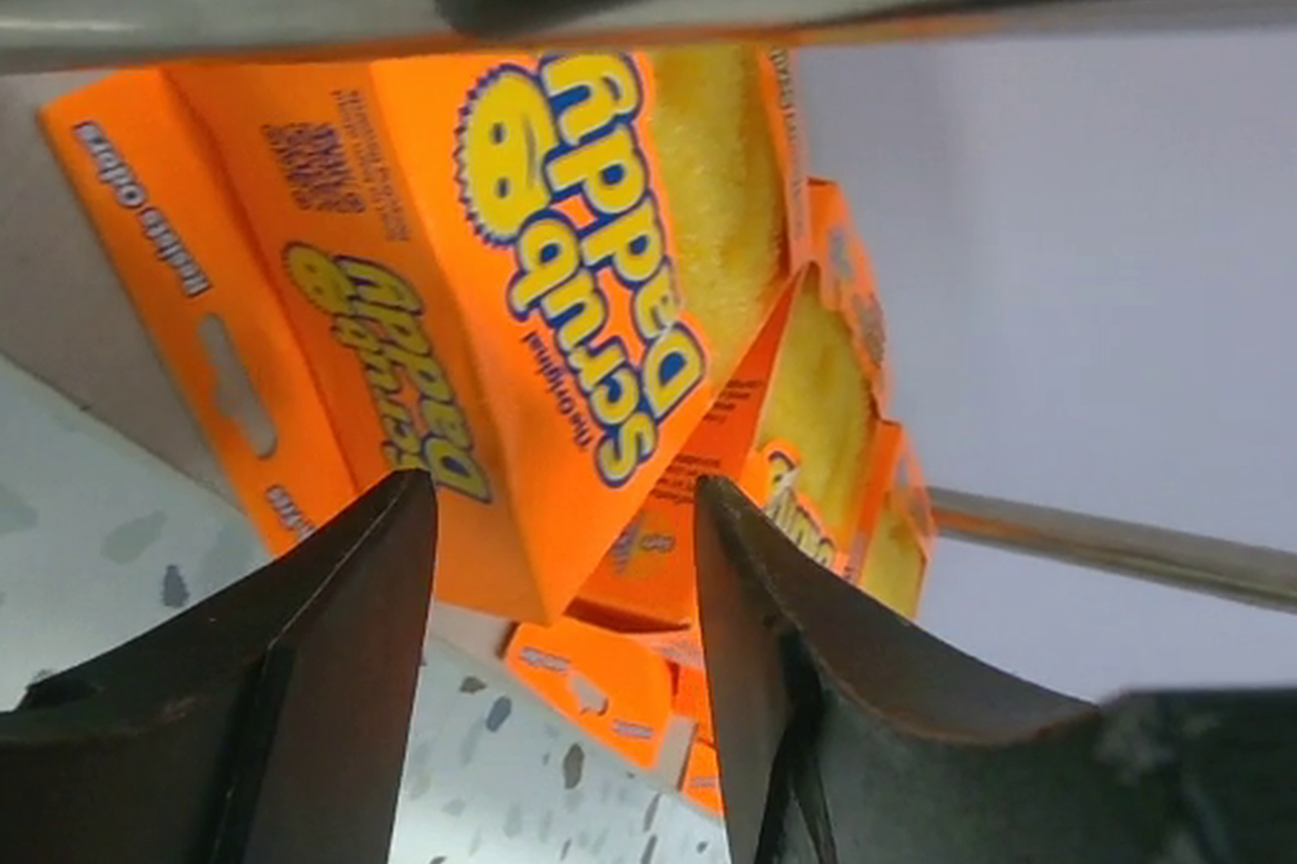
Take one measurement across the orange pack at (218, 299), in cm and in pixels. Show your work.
Actual span ≈ 1.8 cm
Edge pixels: (152, 334), (263, 276)
Span in pixels = √((263 − 152)² + (334 − 276)²) = 125 px
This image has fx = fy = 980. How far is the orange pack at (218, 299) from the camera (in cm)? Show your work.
Depth = focal length × actual span ÷ span in pixels = 980 × 1.8 ÷ 125 = 14.1 cm
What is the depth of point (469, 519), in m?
0.162
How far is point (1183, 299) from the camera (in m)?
0.524
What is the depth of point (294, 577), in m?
0.101
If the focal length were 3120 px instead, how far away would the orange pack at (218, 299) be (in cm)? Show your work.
Depth = focal length × actual span ÷ span in pixels = 3120 × 1.8 ÷ 125 = 44.9 cm
